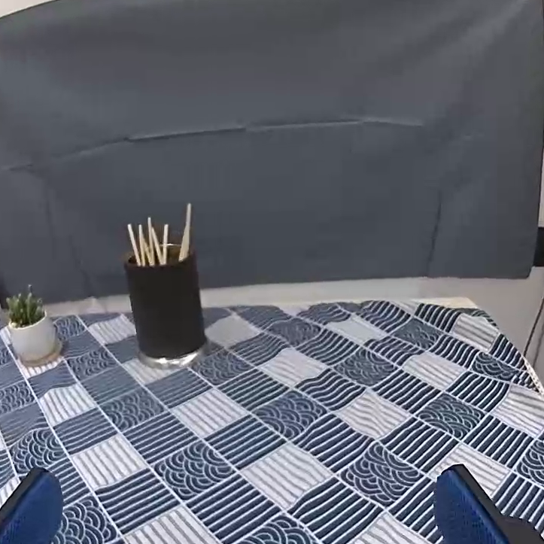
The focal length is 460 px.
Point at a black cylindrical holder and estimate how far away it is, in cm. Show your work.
Position in the image: (165, 294)
Endpoints: (132, 308), (199, 298)
Size in the image = sqrt((199 - 132)^2 + (308 - 298)^2) = 68 px
Physical size: about 10.0 cm
Depth = focal length * physical size / size in the image = 460 * 10.0 / 68 = 67.6 cm
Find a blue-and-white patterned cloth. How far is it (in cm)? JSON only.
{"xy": [249, 518], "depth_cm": 44.8}
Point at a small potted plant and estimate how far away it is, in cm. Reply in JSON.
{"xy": [31, 332], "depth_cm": 70.0}
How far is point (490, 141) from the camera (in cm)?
72.7
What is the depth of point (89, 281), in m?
0.914
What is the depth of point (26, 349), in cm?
71.1
